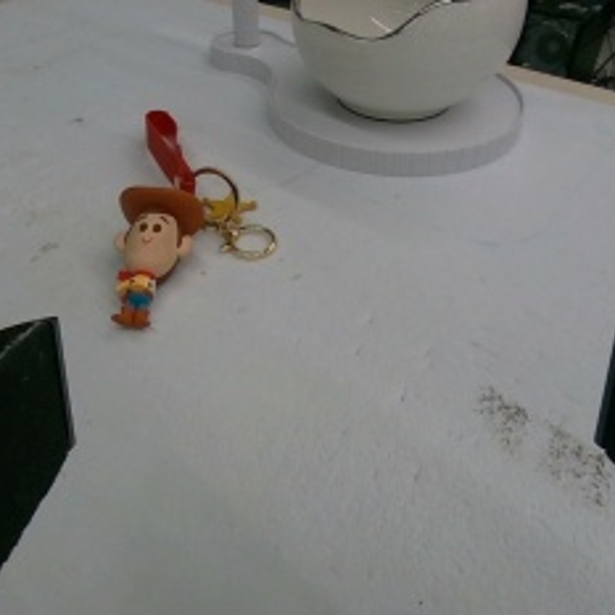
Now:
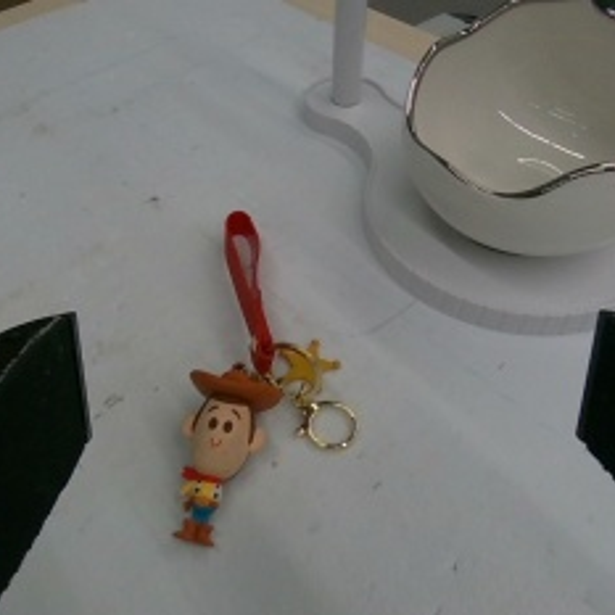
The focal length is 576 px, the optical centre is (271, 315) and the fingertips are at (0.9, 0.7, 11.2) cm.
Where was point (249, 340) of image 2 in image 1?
[171, 182]
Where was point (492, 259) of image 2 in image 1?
[381, 126]
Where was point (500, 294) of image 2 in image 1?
[389, 144]
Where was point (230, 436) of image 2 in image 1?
[160, 235]
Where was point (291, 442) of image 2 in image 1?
[217, 257]
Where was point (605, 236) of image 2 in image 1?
[465, 77]
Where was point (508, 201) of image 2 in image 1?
[378, 43]
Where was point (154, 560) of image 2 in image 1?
[96, 345]
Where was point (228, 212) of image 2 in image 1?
[148, 112]
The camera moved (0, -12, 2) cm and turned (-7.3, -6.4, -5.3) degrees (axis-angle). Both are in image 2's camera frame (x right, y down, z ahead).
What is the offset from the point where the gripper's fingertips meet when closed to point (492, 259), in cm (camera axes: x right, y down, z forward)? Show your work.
Match in image 1: (381, 126)
Lens distortion: small
Corrected for the turn = (381, 126) rotated by (7.3, 6.4, 5.3) degrees = (479, 49)
Parallax in y = 49 - 259 = -210 px
Pixels from centre = 49 - 315 = -266 px
Depth = (focal length × move down - pixels from centre × move ahead) / parallax = (576 × (-12) - (-266) × 2) / (-210) = (-6912 - (-532)) / (-210) = -6380 / (-210) = 30.4 cm
Right of the camera = (x - centre x) × depth / focal length = (492 - 271) × 30.4 / 576 = 11.7 cm
Down from the camera = (y - centre y) × depth / focal length = (259 - 315) × 30.4 / 576 = -3.0 cm
Offset = (right, down, depth) - fingertips = (11.7, -3.0, 30.4) - (0.9, 0.7, 11.2) = (10.8, -3.7, 19.2) cm
Would closing now pinch that exact spot? no
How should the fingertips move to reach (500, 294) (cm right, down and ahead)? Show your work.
Match in image 1: (389, 144)
Lens distortion: small
Corrected for the turn = (389, 144) rotated by (7.3, 6.4, 5.3) degrees = (486, 69)
Parallax in y = 69 - 294 = -225 px
Pixels from centre = 69 - 315 = -246 px
Depth = (focal length × move down - pixels from centre × move ahead) / parallax = (576 × (-12) - (-246) × 2) / (-225) = (-6912 - (-492)) / (-225) = -6420 / (-225) = 28.5 cm
Right of the camera = (x - centre x) × depth / focal length = (500 - 271) × 28.5 / 576 = 11.3 cm
Down from the camera = (y - centre y) × depth / focal length = (294 - 315) × 28.5 / 576 = -1.0 cm
Offset = (right, down, depth) - fingertips = (11.3, -1.0, 28.5) - (0.9, 0.7, 11.2) = (10.4, -1.7, 17.3) cm
Would closing now pinch that exact spot? no
